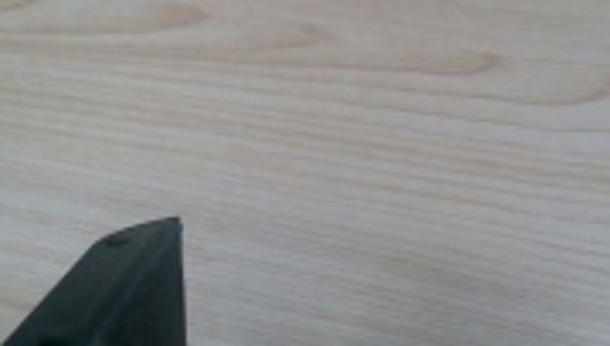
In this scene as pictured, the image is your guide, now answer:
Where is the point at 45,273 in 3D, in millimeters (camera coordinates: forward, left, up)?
(171, 60, -23)

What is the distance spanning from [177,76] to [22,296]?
0.07m

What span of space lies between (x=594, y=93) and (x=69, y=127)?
138 millimetres

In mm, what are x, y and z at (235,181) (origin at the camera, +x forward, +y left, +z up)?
(183, 17, -2)

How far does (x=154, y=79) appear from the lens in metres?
0.20

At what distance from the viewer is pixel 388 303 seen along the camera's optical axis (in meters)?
0.16

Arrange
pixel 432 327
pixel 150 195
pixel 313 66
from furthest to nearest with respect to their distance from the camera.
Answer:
1. pixel 313 66
2. pixel 150 195
3. pixel 432 327

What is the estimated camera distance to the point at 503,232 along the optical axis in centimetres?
17.0

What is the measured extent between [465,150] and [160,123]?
7.8 centimetres

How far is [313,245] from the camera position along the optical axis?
0.561ft

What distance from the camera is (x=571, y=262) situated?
0.541ft

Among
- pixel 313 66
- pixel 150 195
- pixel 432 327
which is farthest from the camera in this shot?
pixel 313 66

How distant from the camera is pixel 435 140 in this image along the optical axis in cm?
18.7

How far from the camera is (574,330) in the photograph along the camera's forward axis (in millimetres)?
155

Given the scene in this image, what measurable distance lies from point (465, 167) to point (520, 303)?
3.8cm

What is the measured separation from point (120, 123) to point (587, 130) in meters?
0.12

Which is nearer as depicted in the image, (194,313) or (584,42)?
(194,313)

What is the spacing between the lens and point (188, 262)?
170mm

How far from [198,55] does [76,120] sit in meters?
0.04

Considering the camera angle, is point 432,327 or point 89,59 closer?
point 432,327

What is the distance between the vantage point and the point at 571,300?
15.9 centimetres

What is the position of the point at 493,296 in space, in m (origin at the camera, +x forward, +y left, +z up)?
(0.161, -0.042, -0.028)

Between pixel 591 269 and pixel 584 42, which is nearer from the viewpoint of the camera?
pixel 591 269
